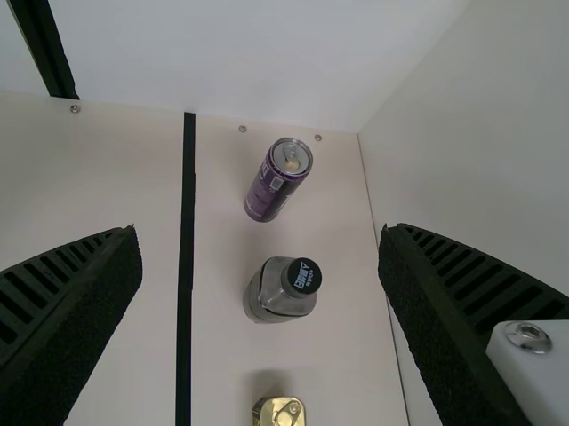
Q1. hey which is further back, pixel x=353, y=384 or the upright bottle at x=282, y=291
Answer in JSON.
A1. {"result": "pixel x=353, y=384"}

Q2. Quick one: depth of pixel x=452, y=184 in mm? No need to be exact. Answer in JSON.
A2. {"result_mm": 453}

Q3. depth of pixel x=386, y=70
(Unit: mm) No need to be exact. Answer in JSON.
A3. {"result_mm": 535}

